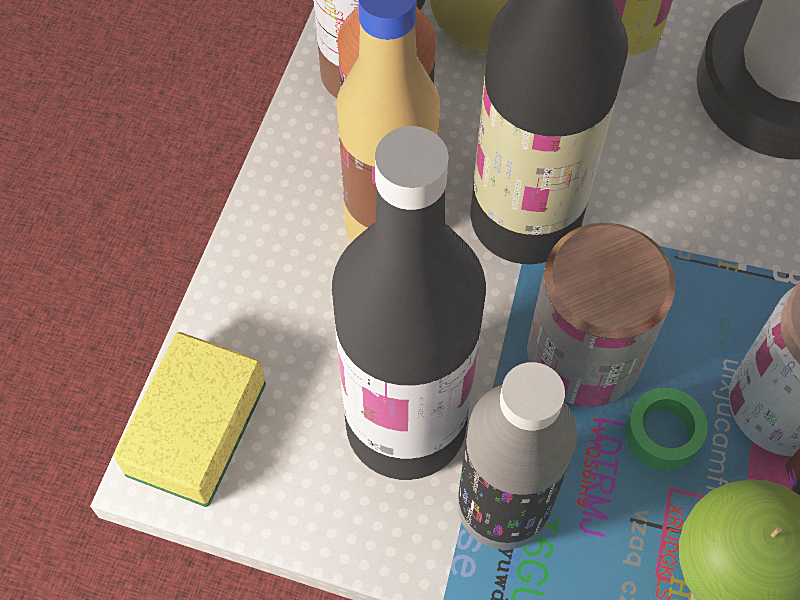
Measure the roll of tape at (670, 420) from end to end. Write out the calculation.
Physical size ≈ 5.0 cm
Opposite edges: (643, 462), (688, 395)
Apparent size = √((688 − 643)² + (462 − 395)²) = 81 px
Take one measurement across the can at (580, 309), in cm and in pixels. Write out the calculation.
Physical size ≈ 7.0 cm
Opposite edges: (538, 295), (657, 334)
Apparent size = √((657 − 538)² + (334 − 295)²) = 125 px
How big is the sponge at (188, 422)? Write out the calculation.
Physical size ≈ 9.3 cm
Opposite edges: (158, 488), (223, 347)
Apparent size = √((223 − 158)² + (488 − 347)²) = 155 px
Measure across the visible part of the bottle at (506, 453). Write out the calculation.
Physical size ≈ 5.4 cm
Opposite edges: (465, 447), (568, 464)
Apparent size = √((568 − 465)² + (464 − 447)²) = 104 px
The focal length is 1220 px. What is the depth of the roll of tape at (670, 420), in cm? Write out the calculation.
Depth = focal length × physical size / apparent size = 1220 × 5.0 / 81 = 75.3 cm
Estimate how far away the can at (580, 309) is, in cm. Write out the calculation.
Depth = focal length × physical size / apparent size = 1220 × 7.0 / 125 = 68.3 cm
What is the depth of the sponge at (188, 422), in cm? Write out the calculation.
Depth = focal length × physical size / apparent size = 1220 × 9.3 / 155 = 73.2 cm
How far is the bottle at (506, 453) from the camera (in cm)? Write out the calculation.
Depth = focal length × physical size / apparent size = 1220 × 5.4 / 104 = 63.3 cm
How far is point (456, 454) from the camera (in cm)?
75.6
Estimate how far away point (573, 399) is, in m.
0.758
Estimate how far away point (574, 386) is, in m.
0.741
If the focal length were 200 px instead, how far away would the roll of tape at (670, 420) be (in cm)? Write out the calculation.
Depth = focal length × physical size / apparent size = 200 × 5.0 / 81 = 12.3 cm
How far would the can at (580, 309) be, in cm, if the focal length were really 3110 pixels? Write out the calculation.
Depth = focal length × physical size / apparent size = 3110 × 7.0 / 125 = 174.2 cm
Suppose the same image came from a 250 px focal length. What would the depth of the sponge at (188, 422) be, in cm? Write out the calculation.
Depth = focal length × physical size / apparent size = 250 × 9.3 / 155 = 15.0 cm
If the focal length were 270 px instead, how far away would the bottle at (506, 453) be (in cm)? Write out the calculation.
Depth = focal length × physical size / apparent size = 270 × 5.4 / 104 = 14.0 cm
